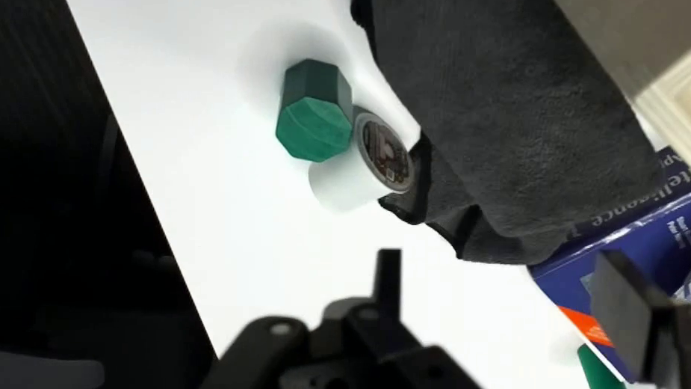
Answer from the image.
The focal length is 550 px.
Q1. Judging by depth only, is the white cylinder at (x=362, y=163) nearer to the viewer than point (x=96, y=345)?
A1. Yes.

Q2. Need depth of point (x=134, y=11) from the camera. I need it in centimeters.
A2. About 29.0 cm.

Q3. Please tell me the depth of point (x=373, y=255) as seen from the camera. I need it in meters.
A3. About 0.408 m.

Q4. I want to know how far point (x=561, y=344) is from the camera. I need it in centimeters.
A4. About 48.9 cm.

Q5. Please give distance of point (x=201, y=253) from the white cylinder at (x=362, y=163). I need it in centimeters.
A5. About 16.8 cm.

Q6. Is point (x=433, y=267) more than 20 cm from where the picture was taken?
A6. Yes.

